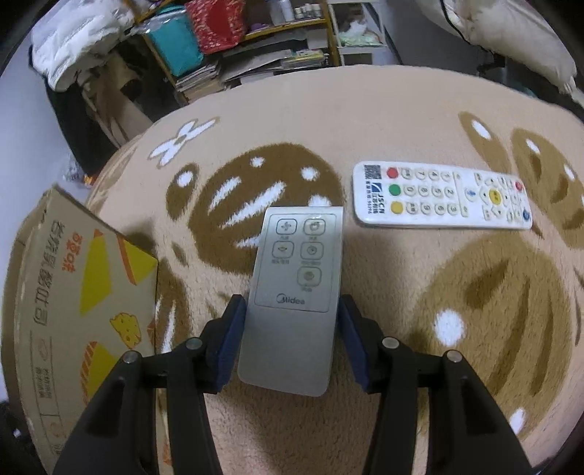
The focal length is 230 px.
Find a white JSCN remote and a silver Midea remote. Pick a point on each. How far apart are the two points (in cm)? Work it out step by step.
White JSCN remote: pixel (442, 197), depth ≈ 11.2 cm
Silver Midea remote: pixel (296, 289), depth ≈ 11.4 cm
Offset across the image ≈ 10.2 cm
Depth offset = 11.4 − 11.2 = 0.2 cm
Straight-line distance = √(offset across the image² + depth offset²) = √(10.2² + 0.2²) = 10.2 cm
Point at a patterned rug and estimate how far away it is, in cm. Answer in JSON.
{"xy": [402, 121], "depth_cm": 16.6}
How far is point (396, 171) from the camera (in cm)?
12.3
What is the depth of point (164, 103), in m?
0.783
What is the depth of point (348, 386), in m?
0.097
